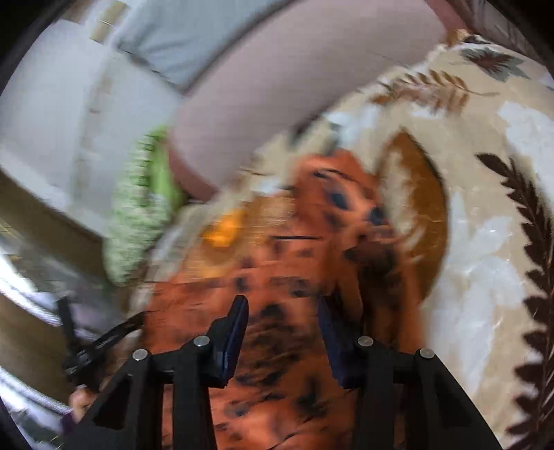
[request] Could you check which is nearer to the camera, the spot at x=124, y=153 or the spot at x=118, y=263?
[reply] spot at x=118, y=263
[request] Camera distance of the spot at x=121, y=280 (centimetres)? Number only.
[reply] 59
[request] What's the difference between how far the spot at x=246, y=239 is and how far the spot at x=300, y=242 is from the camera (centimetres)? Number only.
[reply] 6
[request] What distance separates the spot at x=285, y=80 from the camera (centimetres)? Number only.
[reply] 28
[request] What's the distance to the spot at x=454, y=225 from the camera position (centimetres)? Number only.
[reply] 11
